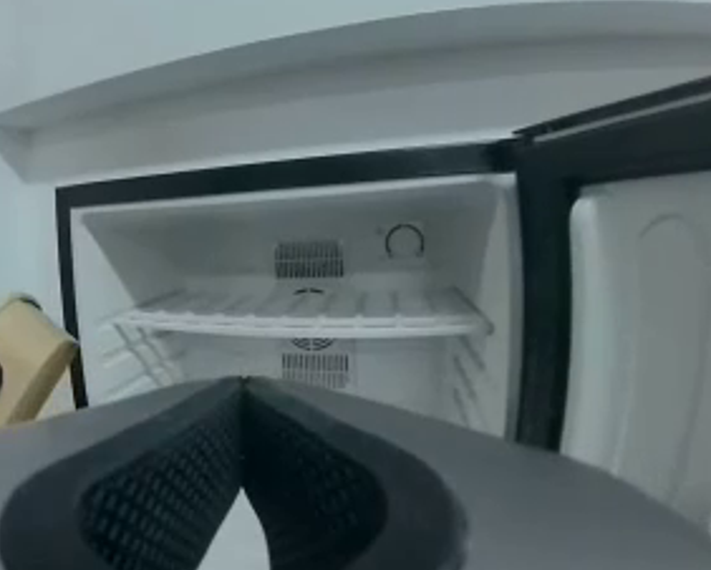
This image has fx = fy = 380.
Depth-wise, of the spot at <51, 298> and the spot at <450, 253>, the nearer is the spot at <450, 253>.
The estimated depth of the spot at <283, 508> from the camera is 95 mm.
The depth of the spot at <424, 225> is 472 mm.
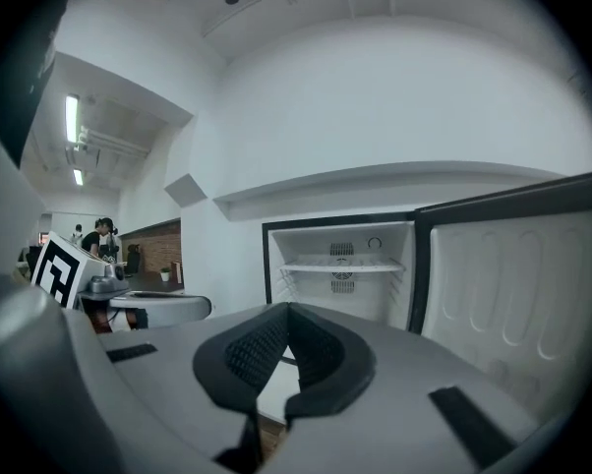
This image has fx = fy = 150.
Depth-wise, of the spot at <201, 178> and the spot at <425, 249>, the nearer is the spot at <425, 249>.
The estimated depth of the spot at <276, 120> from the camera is 713 mm.
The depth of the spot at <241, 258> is 1008 mm.
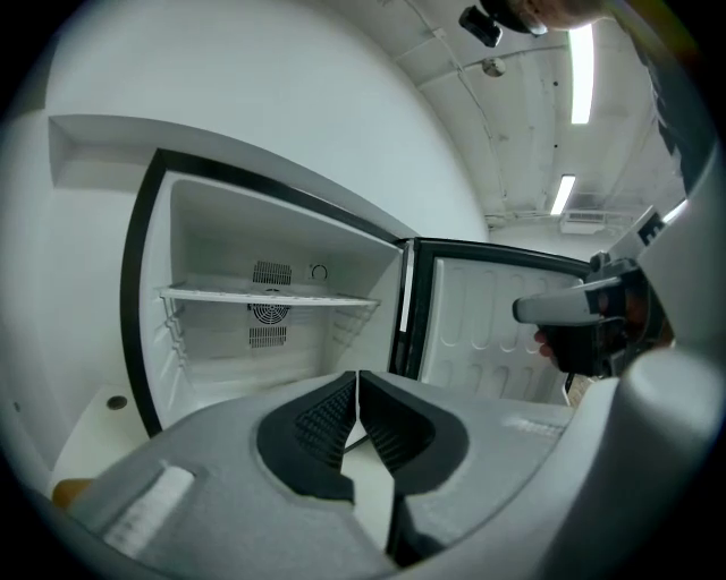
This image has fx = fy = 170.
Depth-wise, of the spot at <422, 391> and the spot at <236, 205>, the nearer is the spot at <422, 391>.
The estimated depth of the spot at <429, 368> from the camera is 304 mm.
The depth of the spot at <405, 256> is 343 mm.
